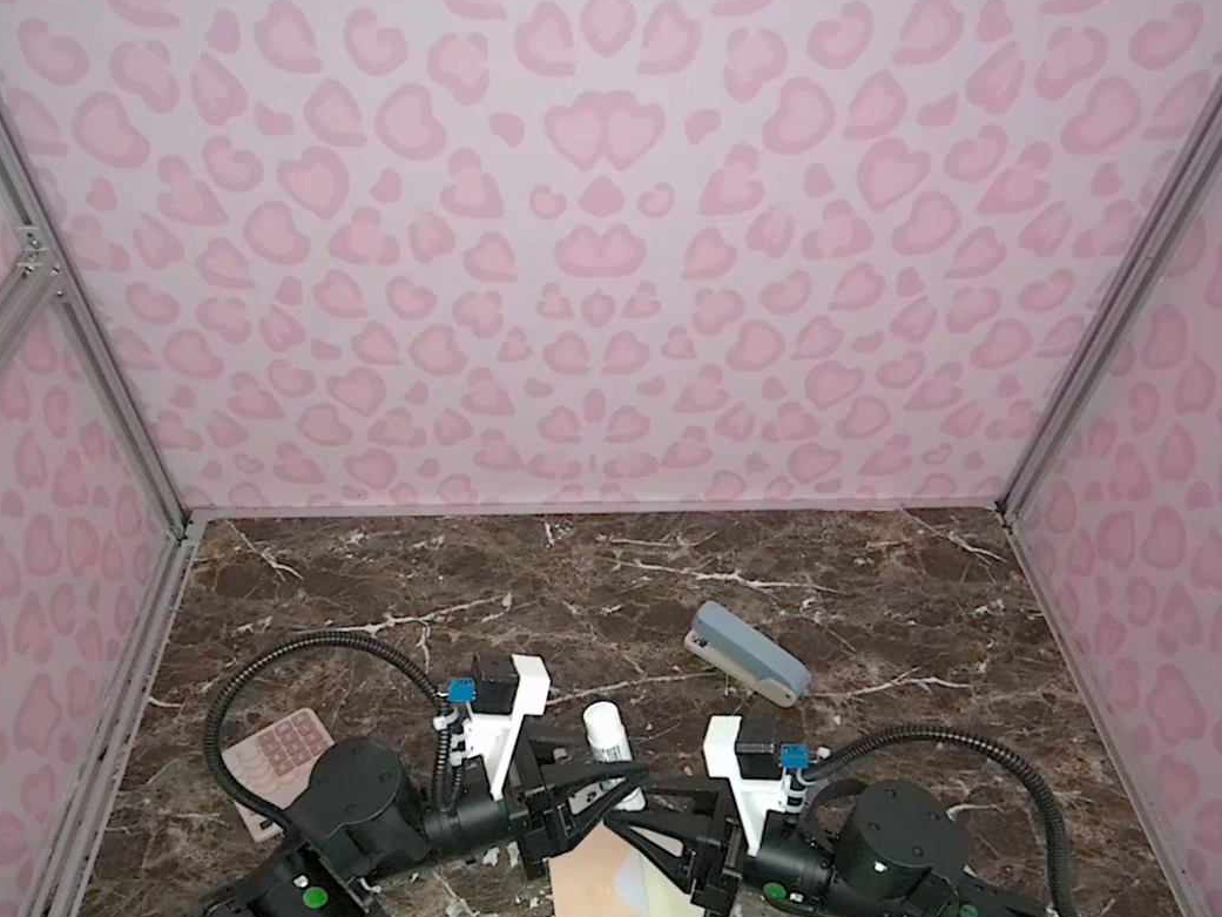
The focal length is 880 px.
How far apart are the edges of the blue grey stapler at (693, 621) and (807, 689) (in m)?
0.150
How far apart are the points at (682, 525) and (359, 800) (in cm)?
78.4
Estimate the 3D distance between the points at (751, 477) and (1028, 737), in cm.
48.0
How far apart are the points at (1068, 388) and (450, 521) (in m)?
0.813
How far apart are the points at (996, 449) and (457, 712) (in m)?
0.956
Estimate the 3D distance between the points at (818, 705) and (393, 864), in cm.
61.7
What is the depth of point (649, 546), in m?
1.191
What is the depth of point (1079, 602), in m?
1.147
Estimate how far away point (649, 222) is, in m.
0.960
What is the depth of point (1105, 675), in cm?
109.1
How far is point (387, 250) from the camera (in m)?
0.978
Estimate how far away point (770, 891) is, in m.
0.600
